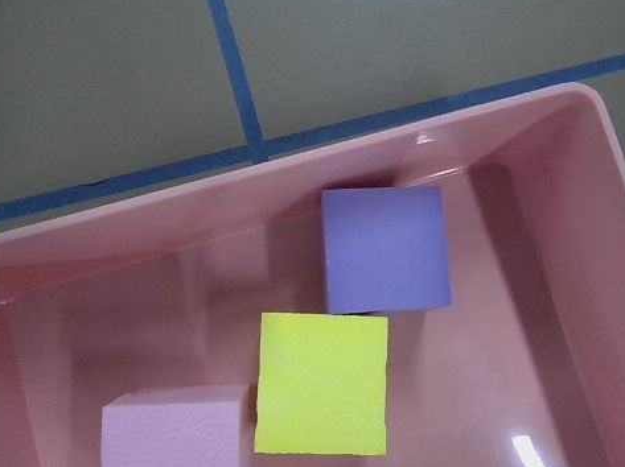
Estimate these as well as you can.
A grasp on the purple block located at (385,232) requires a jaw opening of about 5.9 cm.
